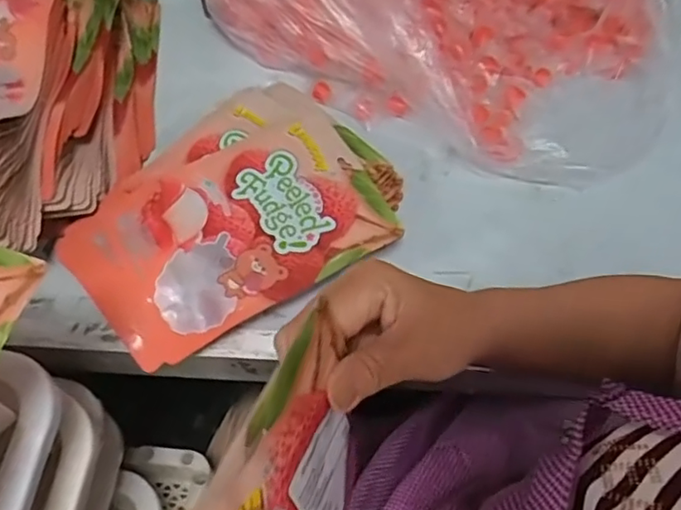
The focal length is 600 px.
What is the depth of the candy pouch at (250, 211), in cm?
52.2
